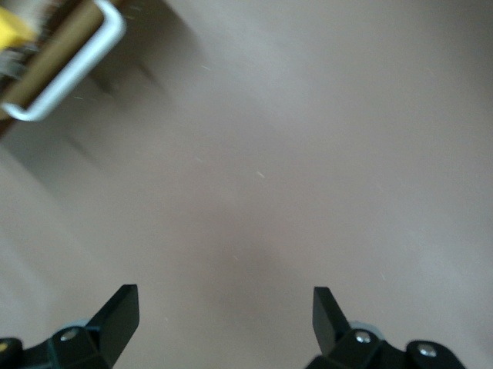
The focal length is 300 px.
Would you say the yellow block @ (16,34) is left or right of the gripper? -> left
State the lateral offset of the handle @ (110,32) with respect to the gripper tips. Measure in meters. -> left: 0.135 m
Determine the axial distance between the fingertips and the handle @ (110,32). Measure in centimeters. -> 17.9 cm
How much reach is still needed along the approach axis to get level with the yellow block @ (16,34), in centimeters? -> 17.7 cm
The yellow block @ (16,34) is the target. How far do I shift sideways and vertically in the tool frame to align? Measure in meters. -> left: 0.233 m; up: 0.202 m
